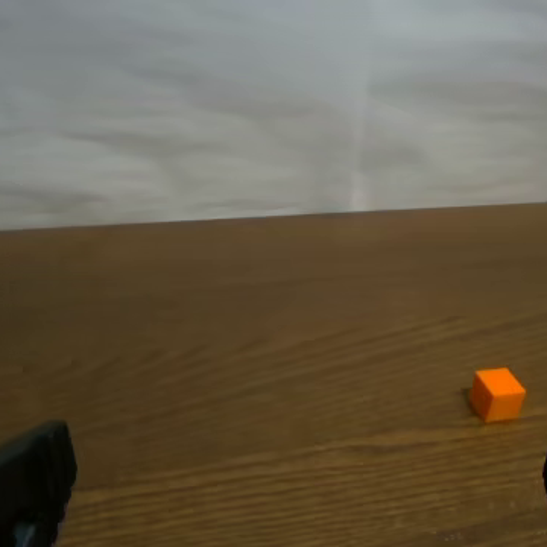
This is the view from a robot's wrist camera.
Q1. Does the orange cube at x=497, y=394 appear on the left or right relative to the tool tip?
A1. right

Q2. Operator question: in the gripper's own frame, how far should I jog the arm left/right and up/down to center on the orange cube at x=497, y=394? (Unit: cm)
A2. 12.1 centimetres to the right, then 15.1 centimetres down

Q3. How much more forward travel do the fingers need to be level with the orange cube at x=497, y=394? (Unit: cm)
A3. approximately 20.4 centimetres

